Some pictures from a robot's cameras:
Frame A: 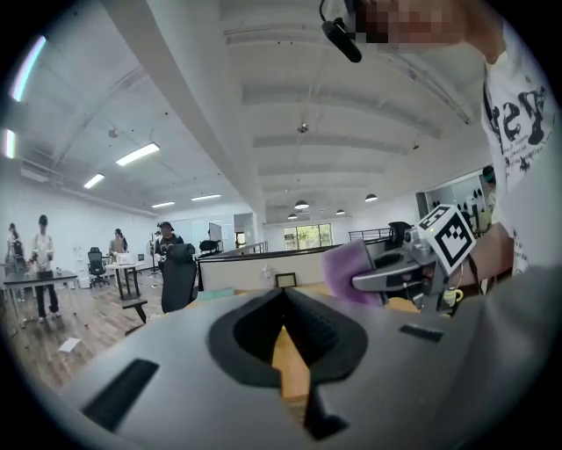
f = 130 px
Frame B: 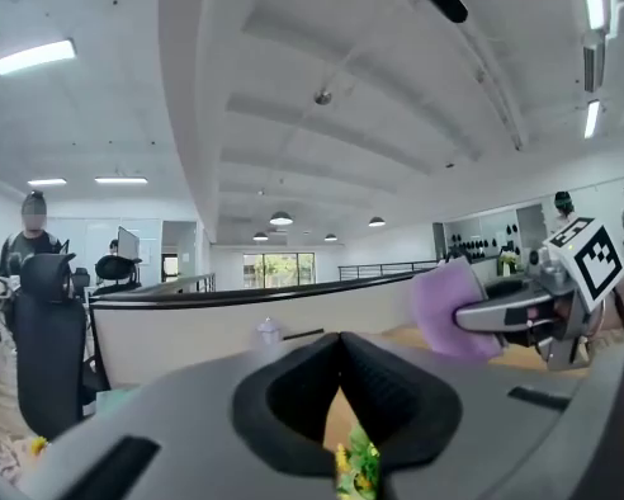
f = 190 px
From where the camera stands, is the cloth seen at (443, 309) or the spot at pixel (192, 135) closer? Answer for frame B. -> The cloth seen at (443, 309).
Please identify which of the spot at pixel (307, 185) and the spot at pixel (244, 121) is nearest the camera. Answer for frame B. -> The spot at pixel (244, 121).
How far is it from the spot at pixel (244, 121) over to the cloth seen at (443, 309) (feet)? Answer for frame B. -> Approximately 12.5 ft.
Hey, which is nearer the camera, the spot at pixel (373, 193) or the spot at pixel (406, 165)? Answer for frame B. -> The spot at pixel (406, 165).
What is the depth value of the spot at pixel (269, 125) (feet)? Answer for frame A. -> Approximately 8.6 ft.
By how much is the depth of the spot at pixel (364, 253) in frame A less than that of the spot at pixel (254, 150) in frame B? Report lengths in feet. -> 11.4 ft.
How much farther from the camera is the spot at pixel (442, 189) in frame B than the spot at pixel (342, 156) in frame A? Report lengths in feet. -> 2.7 ft.
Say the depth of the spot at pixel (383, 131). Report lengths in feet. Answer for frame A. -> Approximately 8.7 ft.
